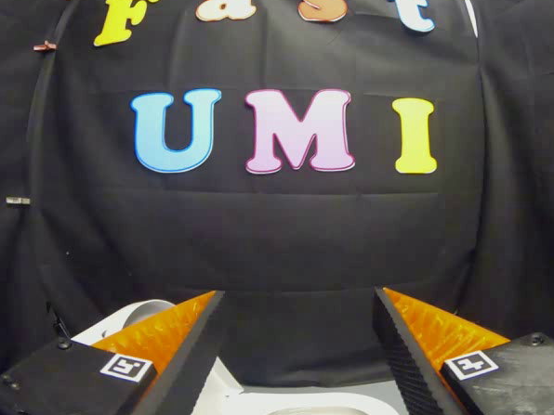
Q: please estimate depth for the spot at 473,53
Report lengths in cm. Round it. Number only.
A: 91
Q: How long would a straight line from the spot at 330,212 to the spot at 319,81 be? Report lengths in cm. Round it. Number only.
A: 51
Q: Quick one: depth of the spot at 278,160? Report lengths in cm. Round it. Number only.
A: 95
Q: Compute the depth of the spot at 479,150 in camera coordinates. Report lengths in cm. Round it. Number only.
A: 94
Q: If I'm looking through this camera, how far away is the spot at 476,237? Report lengths in cm. Round it. Number only.
A: 99
Q: Please tell me the depth of the spot at 319,81 as seen from the camera. Report lengths in cm. Round it. Number only.
A: 93
